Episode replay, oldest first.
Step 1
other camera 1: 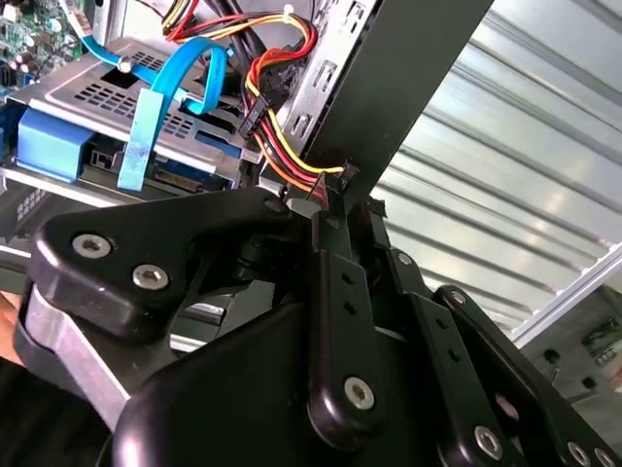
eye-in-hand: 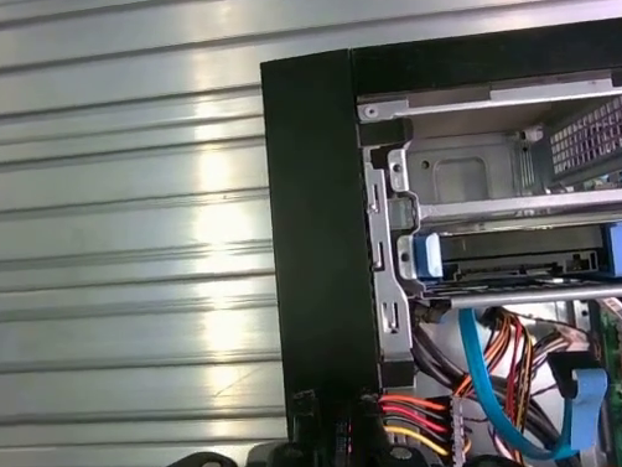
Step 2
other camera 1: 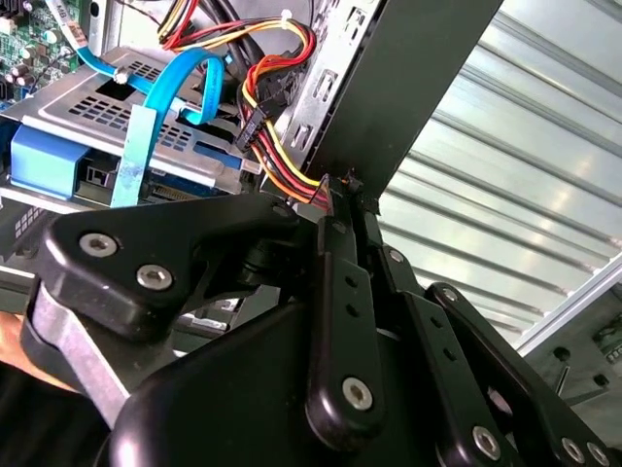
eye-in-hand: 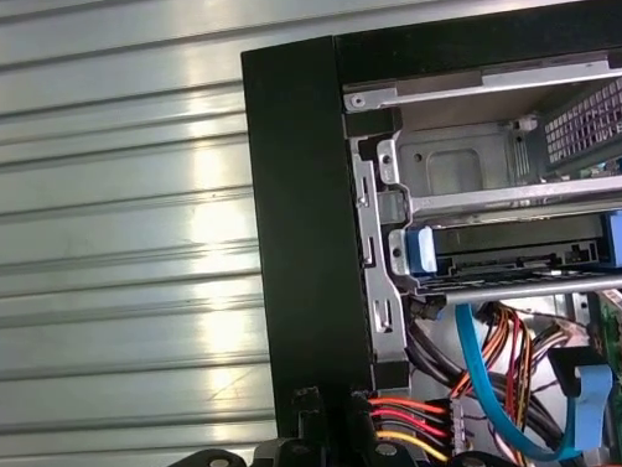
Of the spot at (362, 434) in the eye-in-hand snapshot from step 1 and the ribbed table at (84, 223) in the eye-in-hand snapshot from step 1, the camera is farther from the ribbed table at (84, 223) in the eye-in-hand snapshot from step 1.
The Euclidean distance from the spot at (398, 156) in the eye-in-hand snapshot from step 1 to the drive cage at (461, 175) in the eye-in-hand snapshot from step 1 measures 7 inches.
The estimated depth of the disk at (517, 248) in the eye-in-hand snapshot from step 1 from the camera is 8 inches.
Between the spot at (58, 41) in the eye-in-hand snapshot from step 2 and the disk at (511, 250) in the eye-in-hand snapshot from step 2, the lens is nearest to the disk at (511, 250) in the eye-in-hand snapshot from step 2.
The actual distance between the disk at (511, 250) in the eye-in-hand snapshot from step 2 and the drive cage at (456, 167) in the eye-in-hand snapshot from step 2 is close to 6 inches.
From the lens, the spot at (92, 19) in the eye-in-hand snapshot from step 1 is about 15 inches away.
